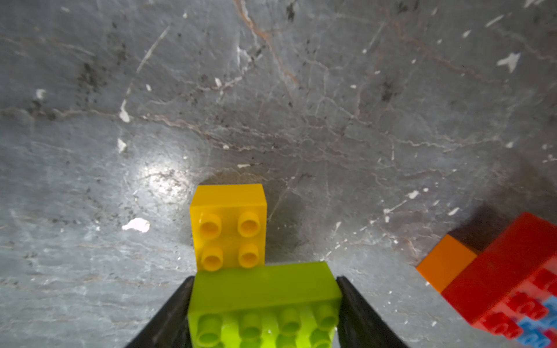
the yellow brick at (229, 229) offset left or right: Left by 2 centimetres
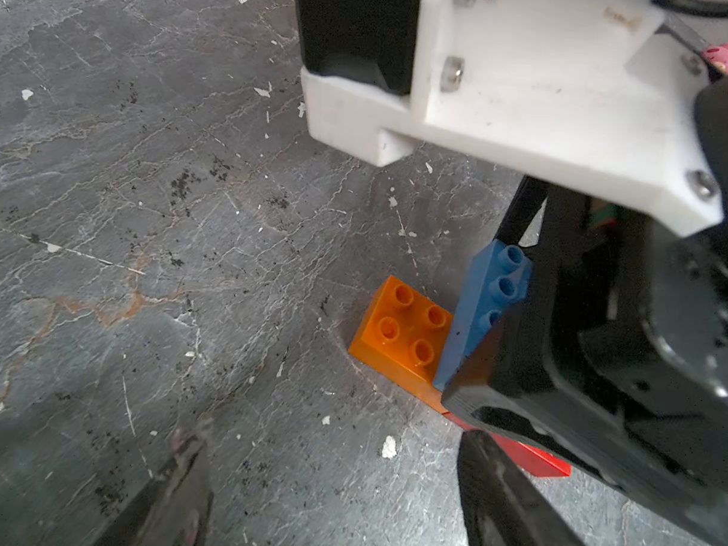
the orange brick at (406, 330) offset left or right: Right by 3 centimetres
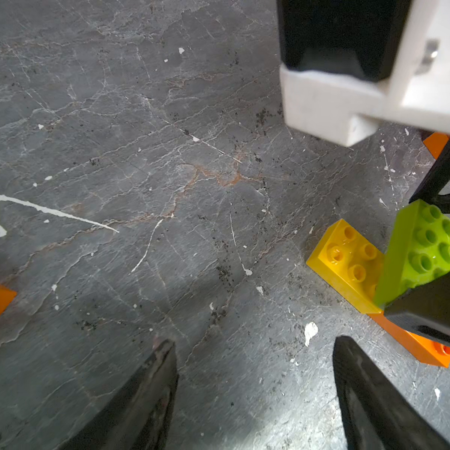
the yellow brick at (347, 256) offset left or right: Right by 5 centimetres
